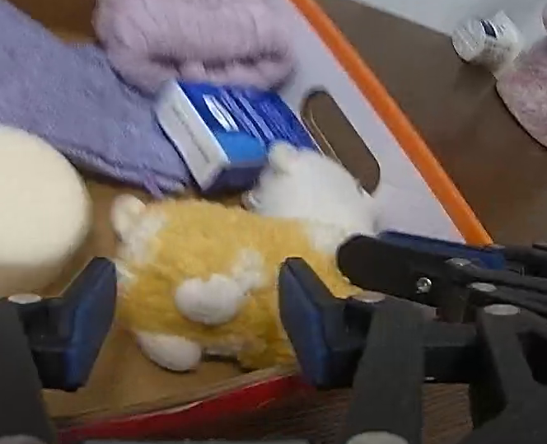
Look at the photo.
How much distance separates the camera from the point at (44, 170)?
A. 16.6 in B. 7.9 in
B
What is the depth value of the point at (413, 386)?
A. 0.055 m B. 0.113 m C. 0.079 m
C
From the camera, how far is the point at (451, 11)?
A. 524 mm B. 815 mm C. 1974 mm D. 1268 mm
B
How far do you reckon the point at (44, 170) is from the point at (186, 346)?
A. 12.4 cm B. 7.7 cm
B
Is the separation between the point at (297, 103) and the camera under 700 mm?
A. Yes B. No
A
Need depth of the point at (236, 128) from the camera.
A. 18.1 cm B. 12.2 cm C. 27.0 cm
C
